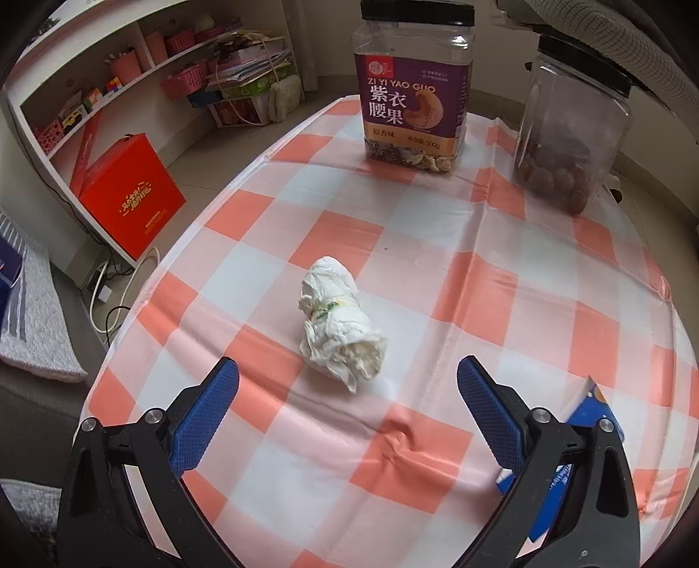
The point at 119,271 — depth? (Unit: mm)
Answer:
Its depth is about 599 mm.
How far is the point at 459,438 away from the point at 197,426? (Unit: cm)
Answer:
They're about 13.1 cm apart.
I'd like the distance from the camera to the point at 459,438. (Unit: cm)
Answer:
About 12.5 cm from the camera.
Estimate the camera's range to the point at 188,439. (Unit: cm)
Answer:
Somewhere near 6.2 cm.
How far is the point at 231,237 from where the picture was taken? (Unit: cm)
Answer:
Looks like 22.3 cm.
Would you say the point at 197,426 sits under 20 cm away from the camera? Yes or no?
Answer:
yes
